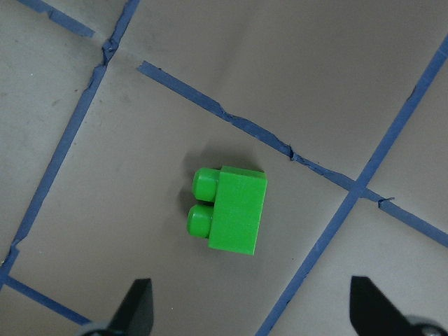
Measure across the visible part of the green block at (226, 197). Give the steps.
Physical span ≈ 6.5 cm
Endpoints: (218, 248), (232, 167)
Span in the image = sqrt((232 - 218)^2 + (248 - 167)^2) = 82 px
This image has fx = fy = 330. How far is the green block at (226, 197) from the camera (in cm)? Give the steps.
Depth = focal length * physical span / span in the image = 330 * 6.5 / 82 = 26.2 cm
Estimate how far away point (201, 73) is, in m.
0.270
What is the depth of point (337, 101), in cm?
26.8
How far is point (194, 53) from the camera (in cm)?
26.8
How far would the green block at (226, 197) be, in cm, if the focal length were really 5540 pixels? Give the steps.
Depth = focal length * physical span / span in the image = 5540 * 6.5 / 82 = 439.1 cm
